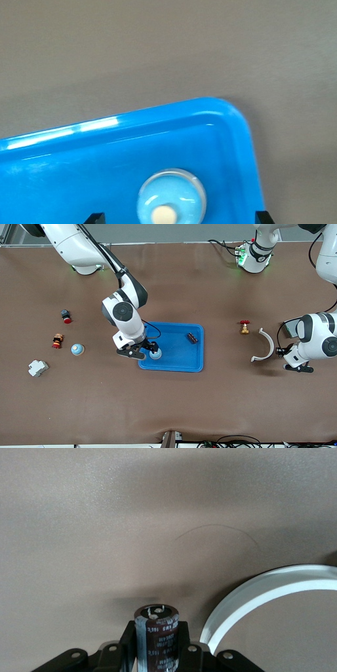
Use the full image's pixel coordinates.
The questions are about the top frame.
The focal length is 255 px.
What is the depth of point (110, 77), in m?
0.255
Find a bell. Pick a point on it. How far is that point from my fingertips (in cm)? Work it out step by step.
Where the fingertips would meet: at (180, 216), depth ≈ 16.4 cm
Bell: at (172, 204), depth ≈ 21.7 cm
Ahead = object depth - fingertip depth = 21.7 - 16.4 = 5.3 cm
Right of the fingertips ≈ -1.0 cm
Down from the fingertips ≈ 0.9 cm
Distance = √(ahead² + right² + down²) = √(5.3² + (-1.0)² + 0.9²) = 5.5 cm
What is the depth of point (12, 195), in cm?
26.7
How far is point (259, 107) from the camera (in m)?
0.242
